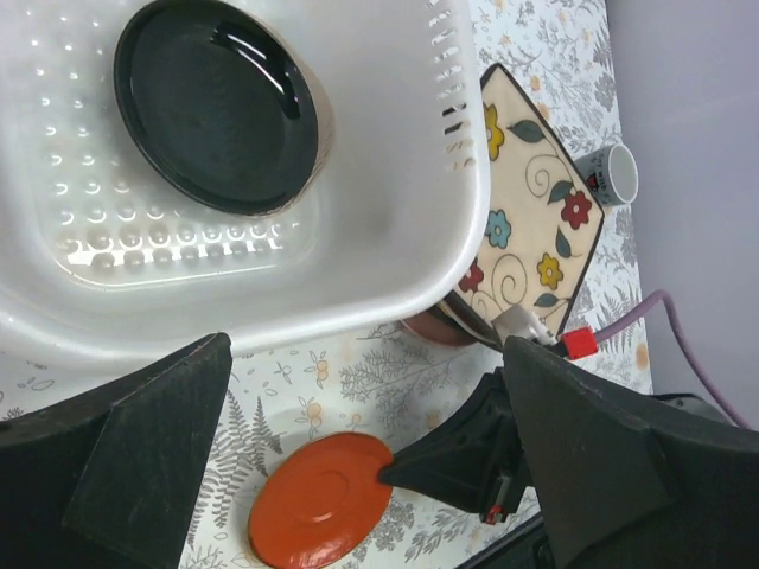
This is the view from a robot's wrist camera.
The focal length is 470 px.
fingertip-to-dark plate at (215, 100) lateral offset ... Left by 10.7cm.
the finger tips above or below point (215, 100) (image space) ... Below.
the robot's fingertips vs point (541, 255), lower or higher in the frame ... Lower.
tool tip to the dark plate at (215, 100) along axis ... 22.3cm.
